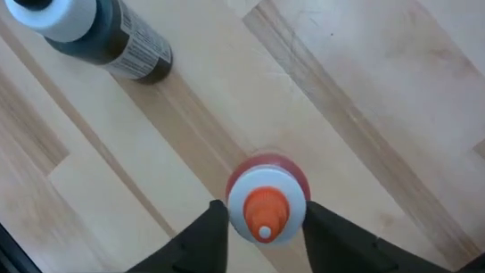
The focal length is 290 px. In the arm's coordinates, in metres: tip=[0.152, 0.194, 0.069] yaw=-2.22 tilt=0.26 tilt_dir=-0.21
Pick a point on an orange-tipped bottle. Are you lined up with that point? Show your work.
Orange-tipped bottle: at (266, 207)
Going straight down, the gripper lands at: (266, 212)
Offset right in the picture ~ 0.000 m
Offset up in the picture ~ 0.006 m
Picture right, in the arm's axes = (cos(yaw), sin(yaw)) = (cos(-2.22), sin(-2.22)) = (-0.605, -0.797)
Picture up, in the arm's axes = (-sin(yaw), cos(yaw)) = (0.797, -0.605)
Move = offset right * picture right + offset up * picture up = 0.000 * (-0.605, -0.797) + 0.006 * (0.797, -0.605) = (0.005, -0.004) m
New position = tip + move = (0.152, 0.194) + (0.005, -0.004) = (0.157, 0.190) m
Distance to move = sqrt(0.005**2 + (-0.004)**2) = 0.006 m
Lined up (within 0.02 m)? 0.006 < 0.02, so yes
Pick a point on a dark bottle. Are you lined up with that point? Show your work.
Dark bottle: at (94, 32)
Going straight down, the gripper lands at: (266, 212)
Offset right in the picture ~ -0.070 m
Offset up in the picture ~ 0.070 m
Picture right, in the arm's axes = (cos(yaw), sin(yaw)) = (cos(-2.22), sin(-2.22)) = (-0.605, -0.797)
Picture up, in the arm's axes = (-sin(yaw), cos(yaw)) = (0.797, -0.605)
Move = offset right * picture right + offset up * picture up = -0.070 * (-0.605, -0.797) + 0.070 * (0.797, -0.605) = (0.098, 0.013) m
New position = tip + move = (0.152, 0.194) + (0.098, 0.013) = (0.250, 0.207) m
Distance to move = sqrt(0.098**2 + 0.013**2) = 0.099 m
Lined up (within 0.02 m)? 0.099 >= 0.02, so no
